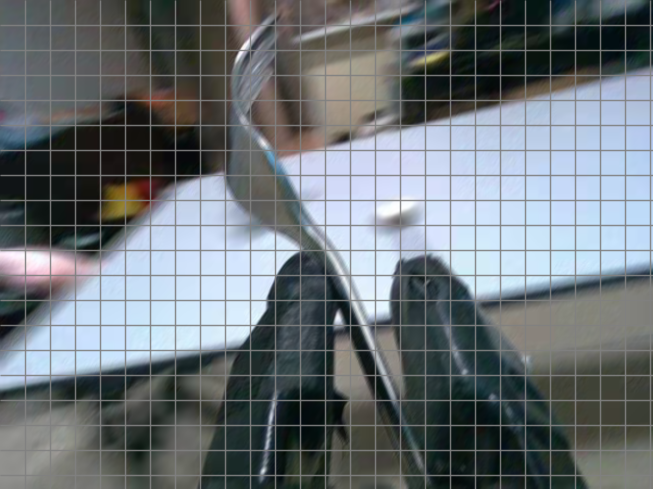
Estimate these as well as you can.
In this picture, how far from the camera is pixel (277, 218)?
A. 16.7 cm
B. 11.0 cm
B.

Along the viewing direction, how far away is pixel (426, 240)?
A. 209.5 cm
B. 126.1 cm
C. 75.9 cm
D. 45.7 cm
D.

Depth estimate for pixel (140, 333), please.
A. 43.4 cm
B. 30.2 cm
A.

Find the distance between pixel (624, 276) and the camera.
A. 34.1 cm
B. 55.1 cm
A.

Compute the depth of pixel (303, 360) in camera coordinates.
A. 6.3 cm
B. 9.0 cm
A.

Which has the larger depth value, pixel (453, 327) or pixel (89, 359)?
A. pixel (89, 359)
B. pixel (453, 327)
A.

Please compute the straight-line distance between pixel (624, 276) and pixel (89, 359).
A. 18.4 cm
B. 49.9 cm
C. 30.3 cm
B.

